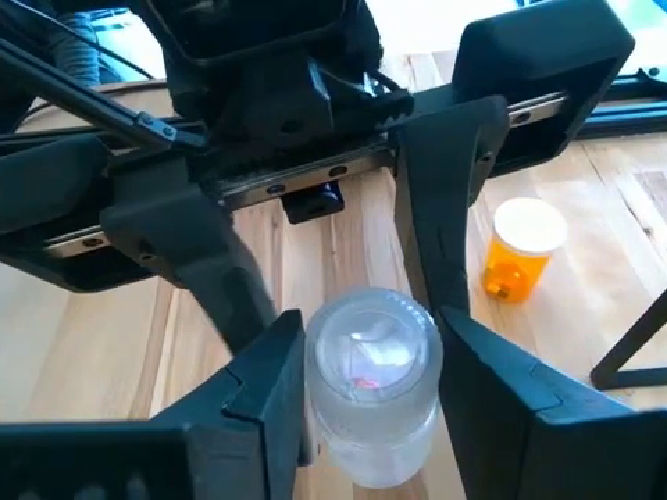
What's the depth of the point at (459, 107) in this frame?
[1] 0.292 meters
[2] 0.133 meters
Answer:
[2] 0.133 meters
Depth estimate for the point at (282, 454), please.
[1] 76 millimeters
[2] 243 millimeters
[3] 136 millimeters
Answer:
[1] 76 millimeters
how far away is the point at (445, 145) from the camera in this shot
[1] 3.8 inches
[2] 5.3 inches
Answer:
[2] 5.3 inches
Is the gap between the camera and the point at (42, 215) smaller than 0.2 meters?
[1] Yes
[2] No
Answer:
[1] Yes
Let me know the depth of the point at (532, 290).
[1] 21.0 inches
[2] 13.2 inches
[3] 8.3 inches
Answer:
[2] 13.2 inches
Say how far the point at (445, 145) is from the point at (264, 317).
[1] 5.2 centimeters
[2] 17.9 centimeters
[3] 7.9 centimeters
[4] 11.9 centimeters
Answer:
[3] 7.9 centimeters
